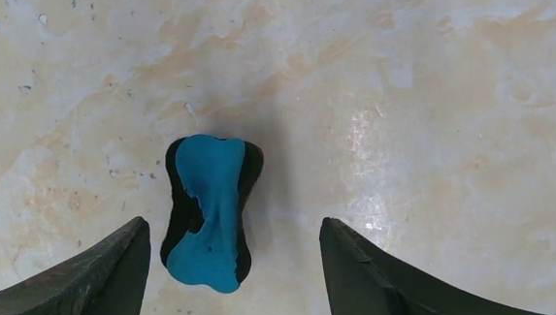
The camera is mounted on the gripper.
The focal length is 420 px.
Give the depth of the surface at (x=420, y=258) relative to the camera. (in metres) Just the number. 0.221
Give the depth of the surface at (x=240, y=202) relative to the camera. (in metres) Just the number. 0.195
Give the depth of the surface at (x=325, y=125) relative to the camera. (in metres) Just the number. 0.213
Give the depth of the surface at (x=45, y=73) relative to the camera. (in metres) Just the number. 0.207
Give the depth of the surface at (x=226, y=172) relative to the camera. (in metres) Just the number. 0.187
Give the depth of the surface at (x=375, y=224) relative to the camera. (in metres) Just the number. 0.219
